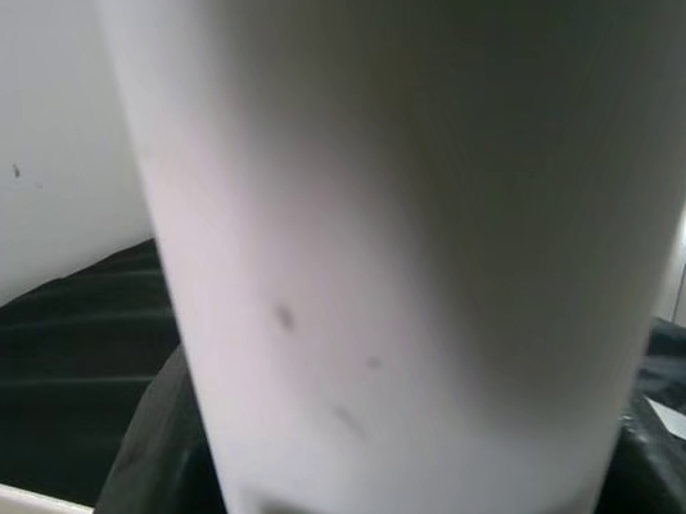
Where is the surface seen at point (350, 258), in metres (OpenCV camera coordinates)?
(0.001, 0.000, 0.048)

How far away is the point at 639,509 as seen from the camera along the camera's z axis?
6.6cm

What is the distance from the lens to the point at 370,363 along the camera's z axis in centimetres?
5.2

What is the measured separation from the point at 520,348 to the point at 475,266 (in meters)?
0.01

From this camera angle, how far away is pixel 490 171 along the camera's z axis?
4.4cm

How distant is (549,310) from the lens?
51 mm

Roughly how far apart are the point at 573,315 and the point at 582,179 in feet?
0.05

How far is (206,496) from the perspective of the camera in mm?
63

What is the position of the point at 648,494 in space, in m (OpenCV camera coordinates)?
(0.037, 0.029, 0.065)

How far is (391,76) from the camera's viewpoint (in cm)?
4.2

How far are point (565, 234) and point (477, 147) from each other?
0.041ft

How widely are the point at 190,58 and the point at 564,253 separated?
3.8 cm

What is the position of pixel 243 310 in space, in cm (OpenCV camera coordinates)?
(-1.0, 0.5, 5.4)

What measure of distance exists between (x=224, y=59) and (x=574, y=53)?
29 millimetres

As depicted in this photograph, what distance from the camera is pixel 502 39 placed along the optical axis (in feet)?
0.13

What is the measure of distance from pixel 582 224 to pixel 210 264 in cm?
3.6

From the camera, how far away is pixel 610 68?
0.141ft

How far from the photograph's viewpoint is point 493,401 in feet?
0.18
